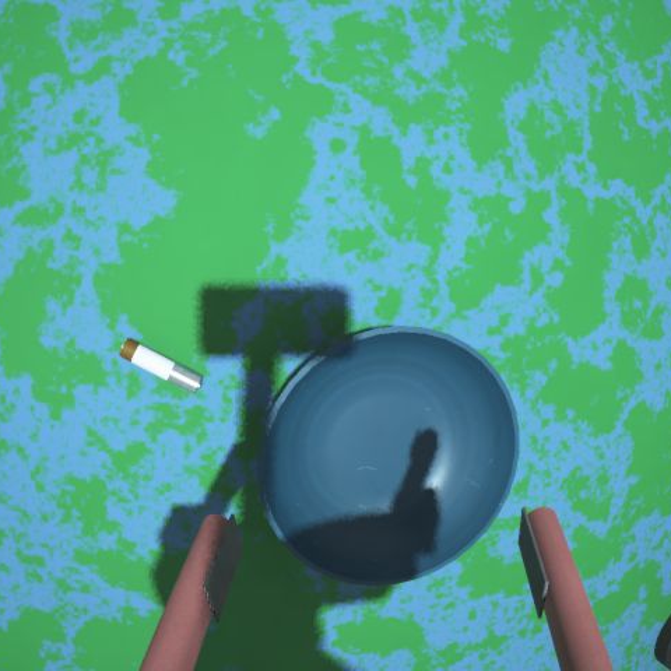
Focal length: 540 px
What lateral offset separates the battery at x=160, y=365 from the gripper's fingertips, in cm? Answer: 11.3 left
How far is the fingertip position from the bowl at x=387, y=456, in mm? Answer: 152
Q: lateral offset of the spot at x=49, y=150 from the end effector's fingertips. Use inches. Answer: 6.9 left
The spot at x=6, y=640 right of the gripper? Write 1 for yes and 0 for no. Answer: 0
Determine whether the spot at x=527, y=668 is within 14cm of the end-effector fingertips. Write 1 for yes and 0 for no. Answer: 0
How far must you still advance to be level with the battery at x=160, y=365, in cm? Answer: 10.8
